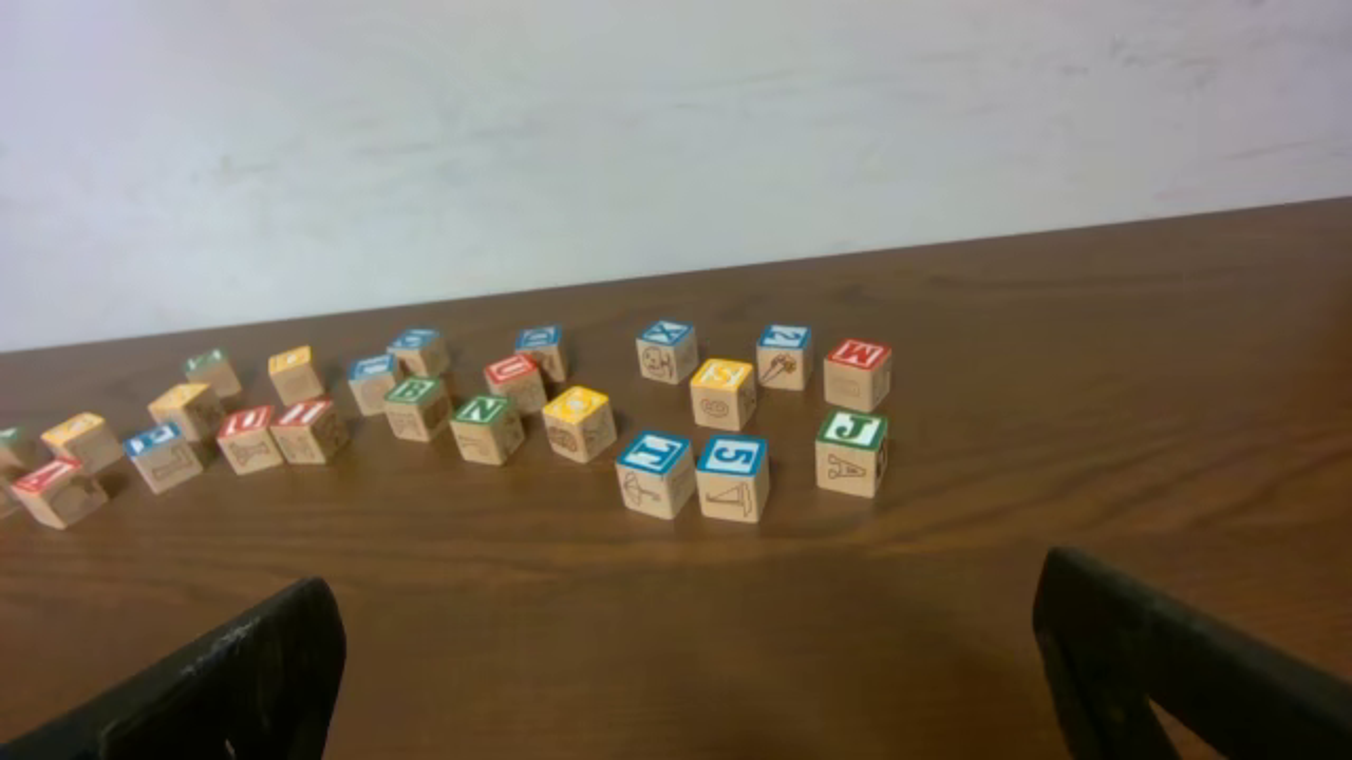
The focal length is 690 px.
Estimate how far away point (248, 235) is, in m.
0.62
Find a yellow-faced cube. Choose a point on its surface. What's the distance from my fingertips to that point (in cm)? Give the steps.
Where the fingertips would meet: pixel (667, 628), depth ≈ 9.5 cm
Yellow-faced cube: pixel (579, 419), depth ≈ 38.6 cm
Ahead = object depth - fingertip depth = 38.6 - 9.5 = 29.1 cm
Right of the fingertips ≈ -5.0 cm
Down from the fingertips ≈ -1.1 cm
Distance = √(ahead² + right² + down²) = √(29.1² + (-5.0)² + (-1.1)²) = 29.5 cm
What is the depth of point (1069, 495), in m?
0.32
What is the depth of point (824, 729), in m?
0.25
